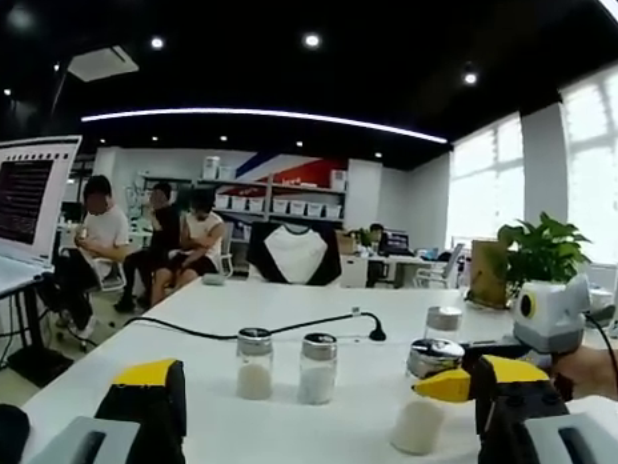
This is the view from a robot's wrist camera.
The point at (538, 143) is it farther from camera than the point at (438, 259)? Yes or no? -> no
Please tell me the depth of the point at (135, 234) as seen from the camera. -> approx. 9.6 ft
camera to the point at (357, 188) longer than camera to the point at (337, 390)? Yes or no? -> yes
